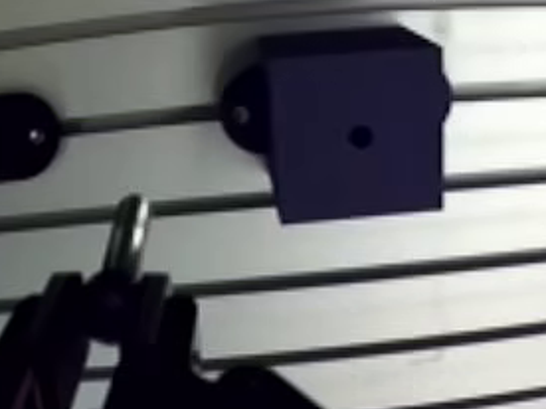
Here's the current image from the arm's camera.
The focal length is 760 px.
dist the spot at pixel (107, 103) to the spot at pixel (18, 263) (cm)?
10.6
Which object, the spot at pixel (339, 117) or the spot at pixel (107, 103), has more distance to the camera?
spot at pixel (107, 103)
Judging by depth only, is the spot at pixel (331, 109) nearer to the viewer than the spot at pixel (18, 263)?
yes
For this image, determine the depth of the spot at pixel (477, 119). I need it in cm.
39.7
